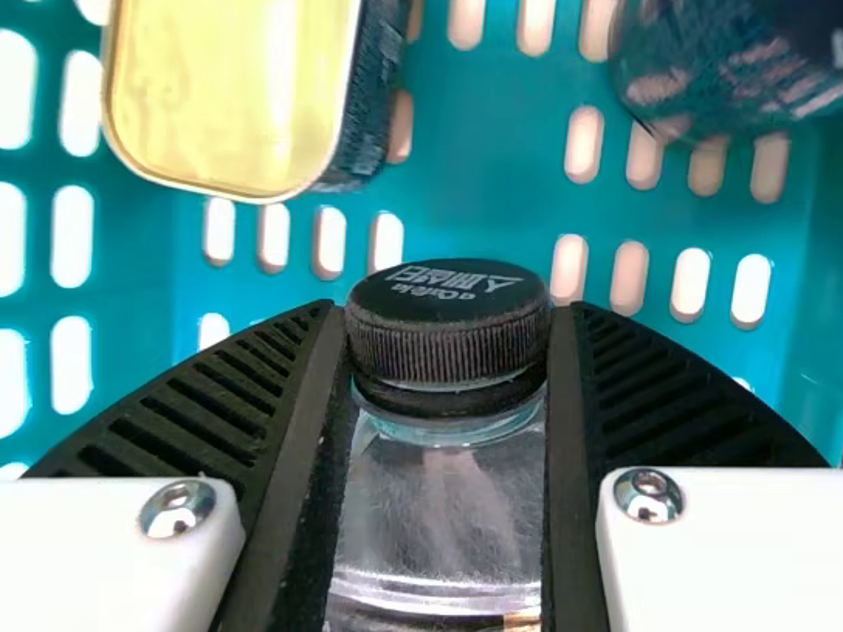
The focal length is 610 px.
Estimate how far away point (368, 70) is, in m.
0.142
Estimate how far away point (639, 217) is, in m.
0.178
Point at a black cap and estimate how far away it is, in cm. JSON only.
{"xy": [450, 322], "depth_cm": 10.6}
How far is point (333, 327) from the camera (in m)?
0.116
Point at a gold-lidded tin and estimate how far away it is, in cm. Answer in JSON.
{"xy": [239, 33], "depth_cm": 13.1}
